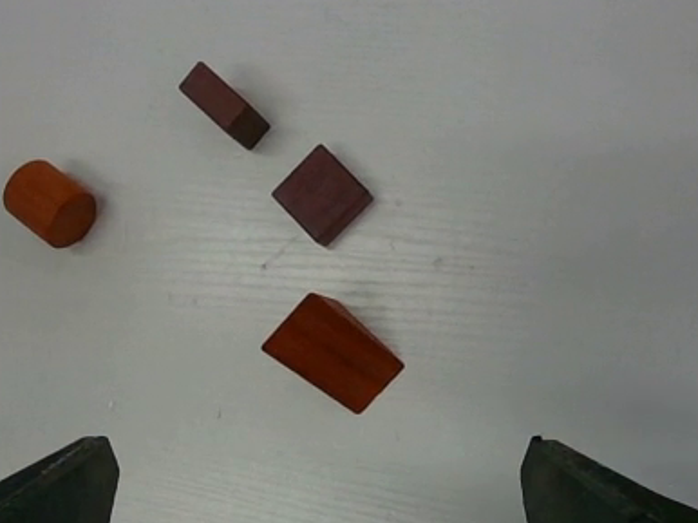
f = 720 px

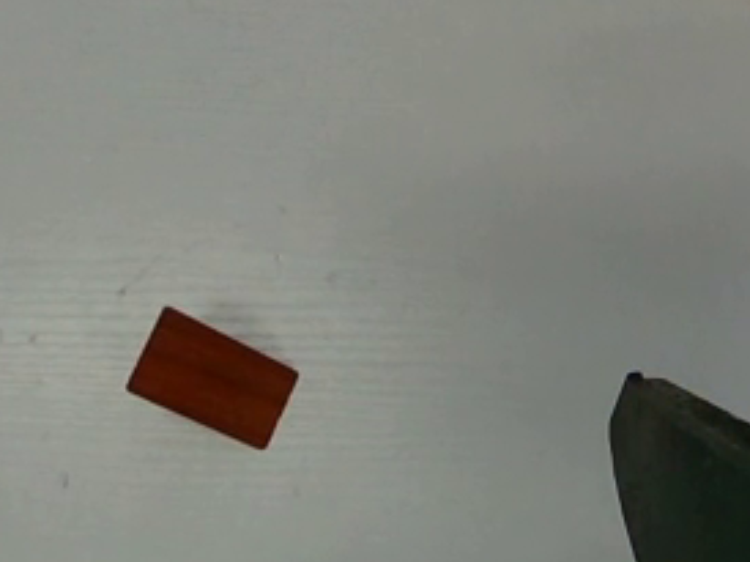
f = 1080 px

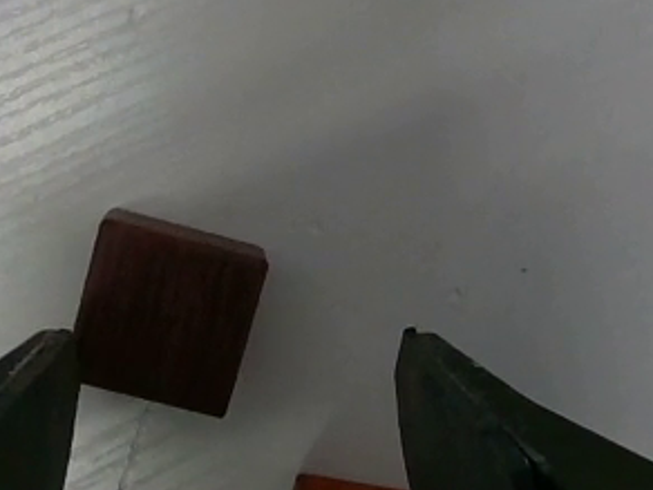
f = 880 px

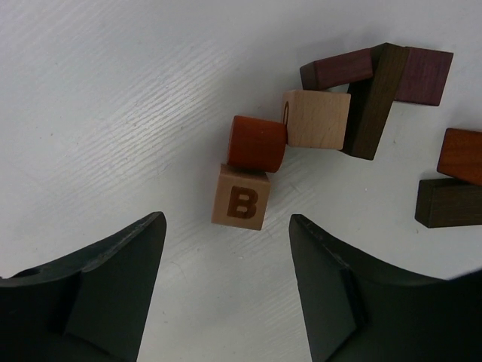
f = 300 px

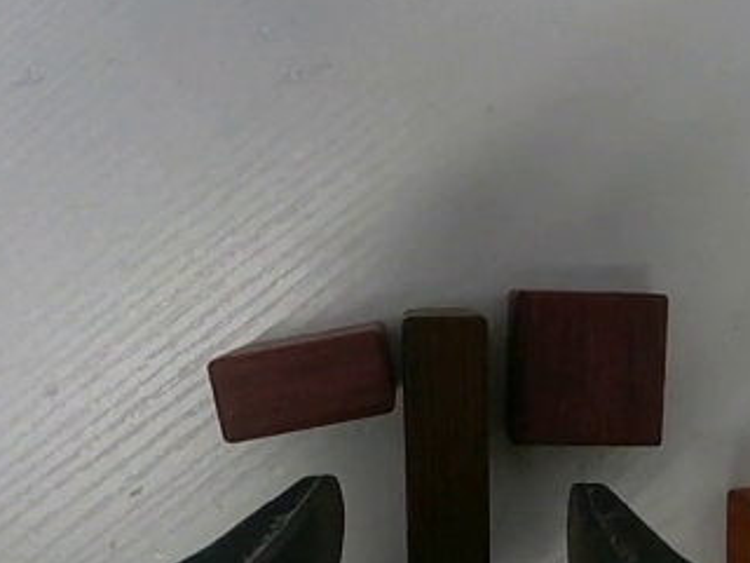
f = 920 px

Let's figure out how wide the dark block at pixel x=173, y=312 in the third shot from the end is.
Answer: 2.9 cm
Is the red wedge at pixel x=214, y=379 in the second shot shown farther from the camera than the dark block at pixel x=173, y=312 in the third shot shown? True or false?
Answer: true
